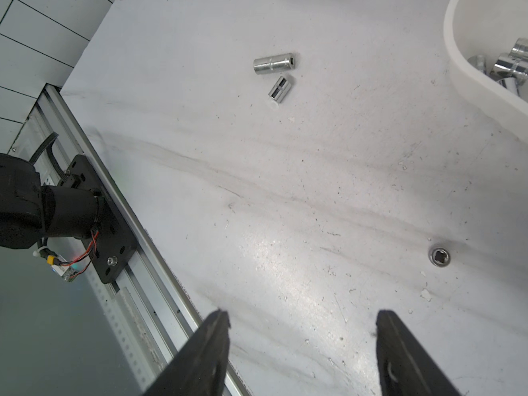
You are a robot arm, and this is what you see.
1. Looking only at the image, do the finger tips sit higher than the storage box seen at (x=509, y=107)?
no
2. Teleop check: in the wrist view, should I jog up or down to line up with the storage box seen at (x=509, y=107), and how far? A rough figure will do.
5 cm up
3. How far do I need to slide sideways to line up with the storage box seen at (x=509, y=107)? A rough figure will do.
13 cm right
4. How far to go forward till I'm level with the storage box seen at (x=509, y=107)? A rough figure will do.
11 cm
